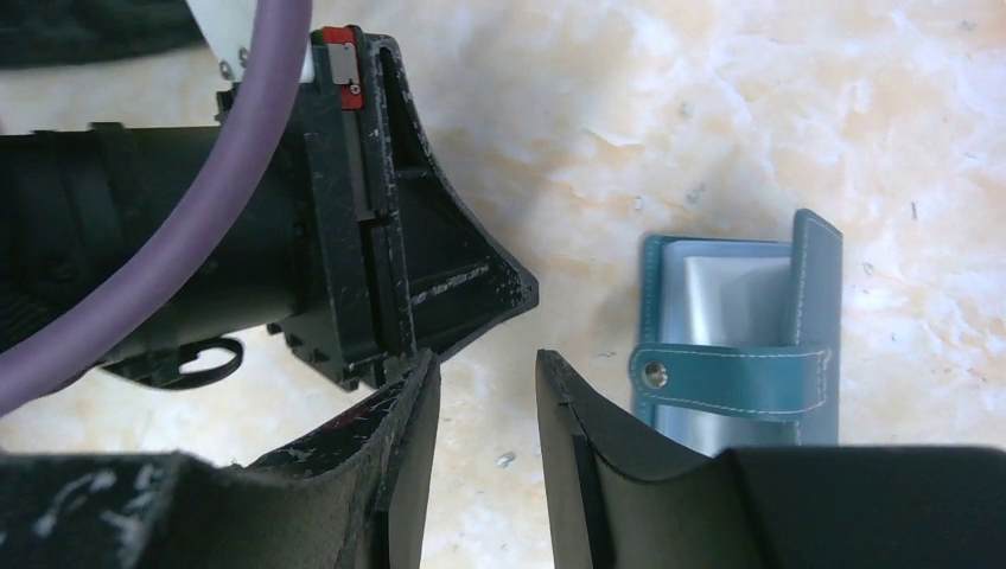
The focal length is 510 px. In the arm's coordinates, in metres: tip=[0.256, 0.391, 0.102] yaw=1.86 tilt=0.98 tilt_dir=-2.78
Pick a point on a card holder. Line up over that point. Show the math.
Card holder: pixel (734, 355)
Where the gripper would land: (513, 353)
Offset right in the picture ≈ 0.077 m
Offset up in the picture ≈ 0.001 m
Picture right, in the arm's axes = (cos(yaw), sin(yaw)) = (cos(1.86), sin(1.86)) = (-0.285, 0.958)
Picture up, in the arm's axes = (-sin(yaw), cos(yaw)) = (-0.958, -0.285)
Move = offset right × picture right + offset up × picture up = 0.077 × (-0.285, 0.958) + 0.001 × (-0.958, -0.285) = (-0.023, 0.073) m
Goal = tip + move = (0.256, 0.391) + (-0.023, 0.073) = (0.233, 0.464) m
Distance to move = √((-0.023)² + 0.073²) = 0.077 m
Lined up already (within 0.02 m)? 0.077 ≥ 0.02, so no
